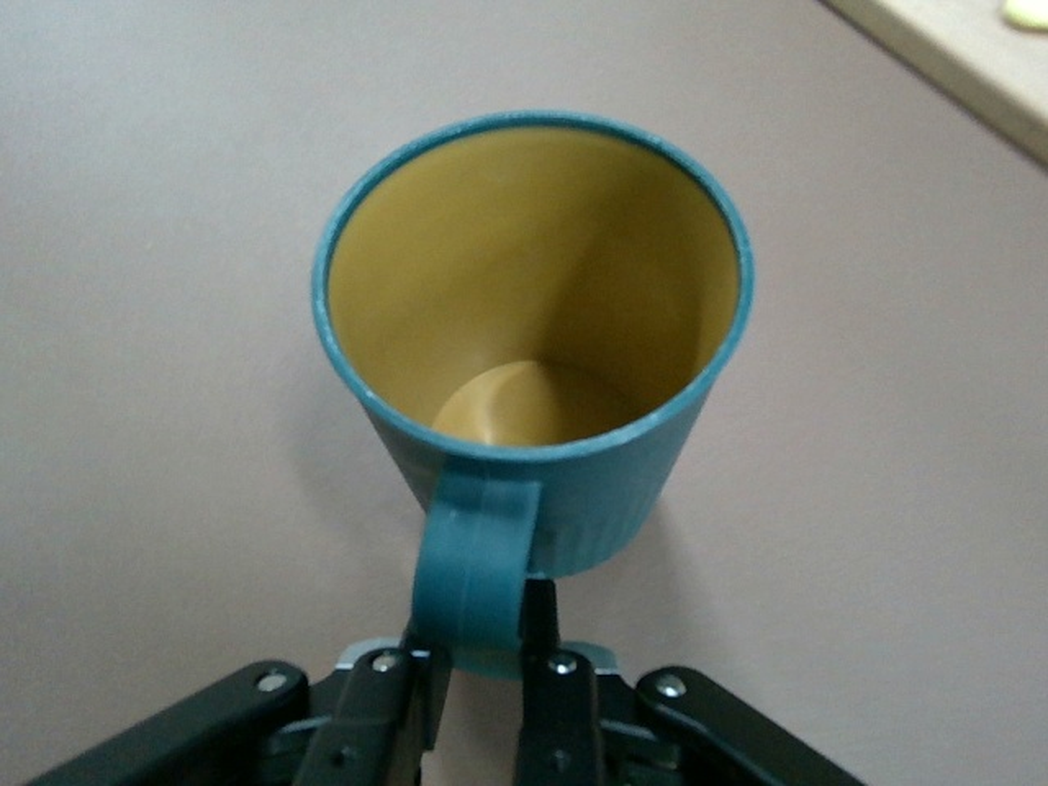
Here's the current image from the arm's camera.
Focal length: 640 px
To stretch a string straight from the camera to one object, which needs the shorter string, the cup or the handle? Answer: the handle
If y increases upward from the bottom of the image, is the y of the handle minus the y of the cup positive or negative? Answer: negative
